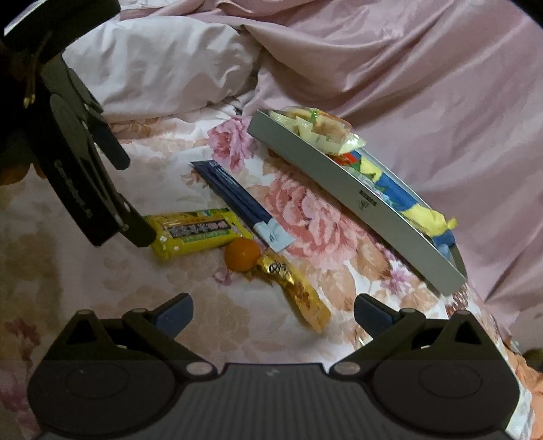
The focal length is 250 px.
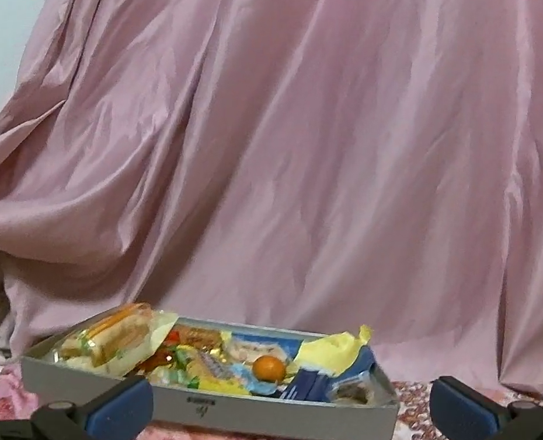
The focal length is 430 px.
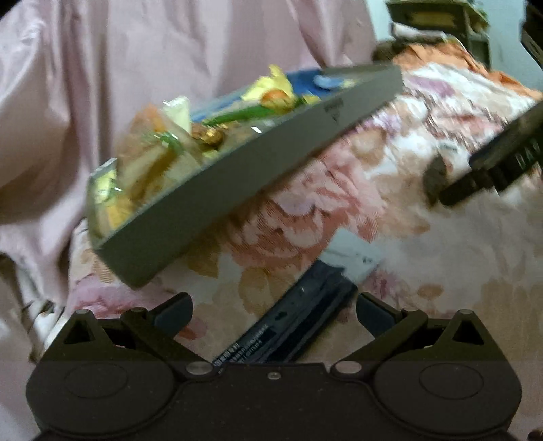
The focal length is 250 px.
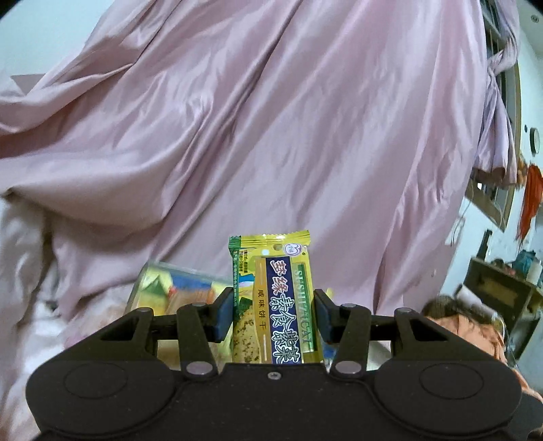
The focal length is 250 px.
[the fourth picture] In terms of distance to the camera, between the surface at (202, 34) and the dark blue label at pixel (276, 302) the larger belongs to the surface at (202, 34).
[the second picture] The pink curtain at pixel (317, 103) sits 68.5 cm from the camera.
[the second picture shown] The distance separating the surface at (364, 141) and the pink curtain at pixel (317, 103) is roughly 11.2 cm.
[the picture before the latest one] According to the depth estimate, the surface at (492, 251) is 15.5 cm from the camera.
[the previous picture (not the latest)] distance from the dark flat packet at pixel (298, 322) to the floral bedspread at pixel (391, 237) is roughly 10.4 cm
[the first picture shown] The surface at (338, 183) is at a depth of 28.0 cm.
